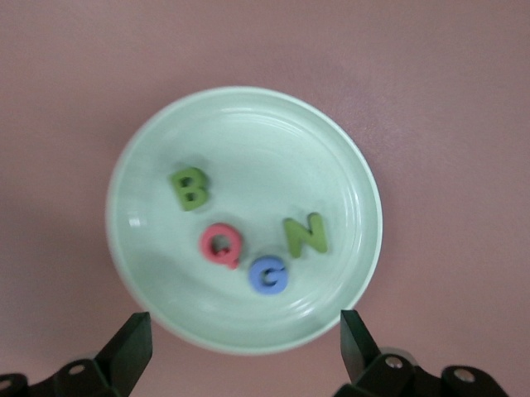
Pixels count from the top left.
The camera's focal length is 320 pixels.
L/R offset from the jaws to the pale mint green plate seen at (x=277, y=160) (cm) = right 1.9
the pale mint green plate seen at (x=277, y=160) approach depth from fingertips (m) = 0.085
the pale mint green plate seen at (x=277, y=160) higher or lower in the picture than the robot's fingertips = higher
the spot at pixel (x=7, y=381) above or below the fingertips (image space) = below
